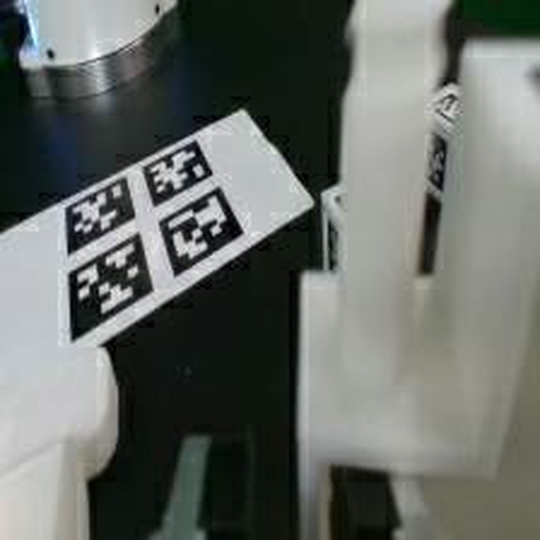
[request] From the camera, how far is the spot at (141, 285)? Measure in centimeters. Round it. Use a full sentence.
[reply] Along the camera's viewing axis, the spot at (141, 285) is 24 cm out.
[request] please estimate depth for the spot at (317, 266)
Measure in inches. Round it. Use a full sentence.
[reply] Looking through the camera, the spot at (317, 266) is about 9 in away.
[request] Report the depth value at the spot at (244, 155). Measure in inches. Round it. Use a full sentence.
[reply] Measured from the camera, the spot at (244, 155) is 12 in away.
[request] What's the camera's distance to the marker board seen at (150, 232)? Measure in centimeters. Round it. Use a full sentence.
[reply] The range from the camera to the marker board seen at (150, 232) is 27 cm.
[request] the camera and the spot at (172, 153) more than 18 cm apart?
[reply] Yes
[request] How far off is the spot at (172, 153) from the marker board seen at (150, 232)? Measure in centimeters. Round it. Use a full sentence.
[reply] The marker board seen at (150, 232) and the spot at (172, 153) sit about 7 cm from each other.
